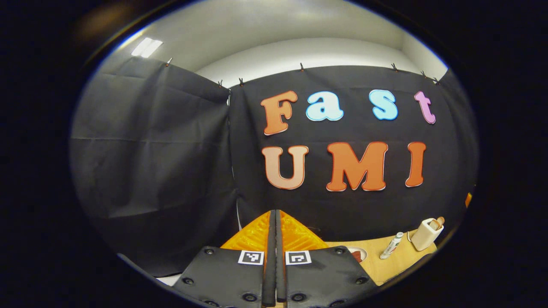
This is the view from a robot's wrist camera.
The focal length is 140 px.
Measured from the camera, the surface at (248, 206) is 1101 millimetres away.
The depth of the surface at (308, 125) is 828 millimetres.
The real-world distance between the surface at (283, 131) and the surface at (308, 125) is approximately 185 millimetres.
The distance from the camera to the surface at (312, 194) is 799 millimetres.
